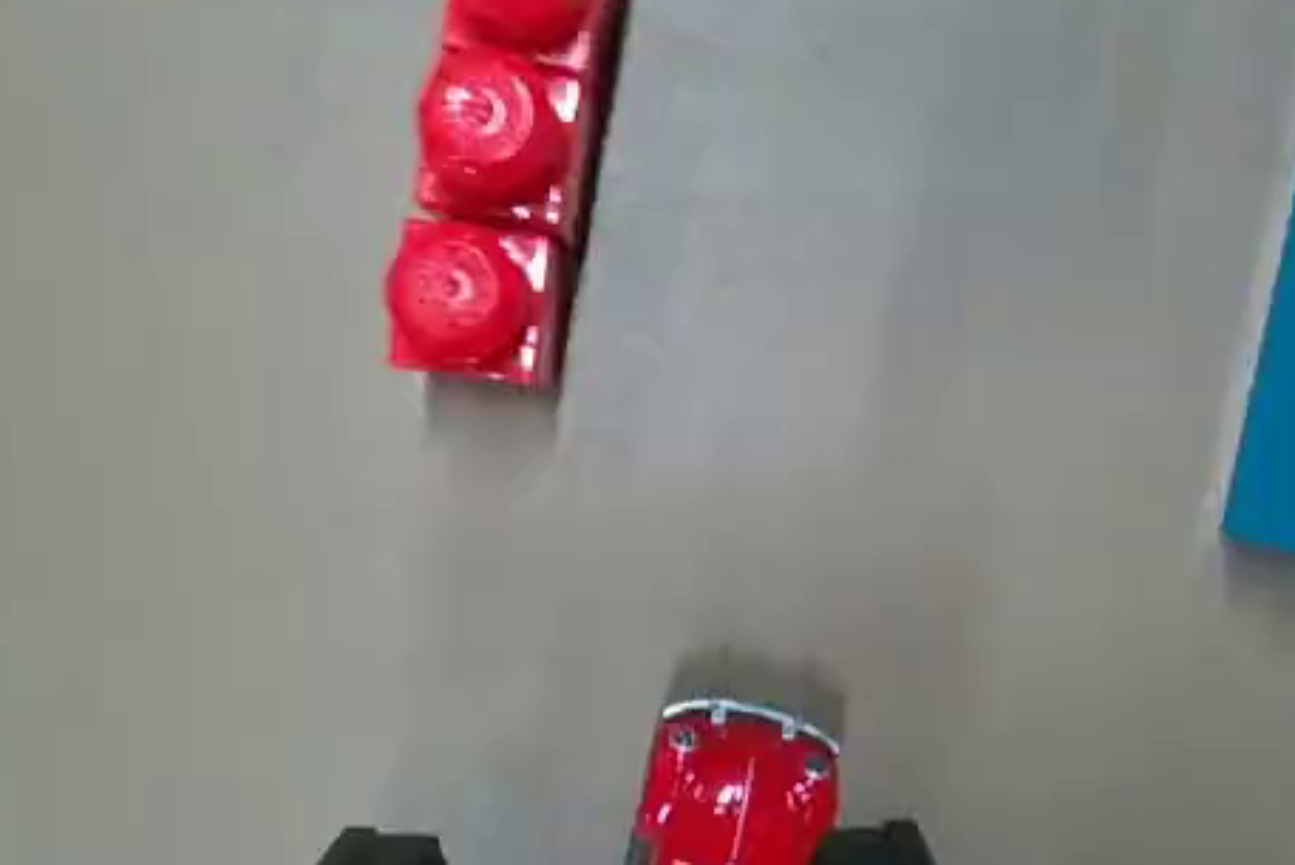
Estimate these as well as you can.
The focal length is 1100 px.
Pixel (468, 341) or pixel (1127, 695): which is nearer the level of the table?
pixel (1127, 695)
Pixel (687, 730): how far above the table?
2.2 cm
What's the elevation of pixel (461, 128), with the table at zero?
5.4 cm
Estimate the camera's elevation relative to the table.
26.5 cm
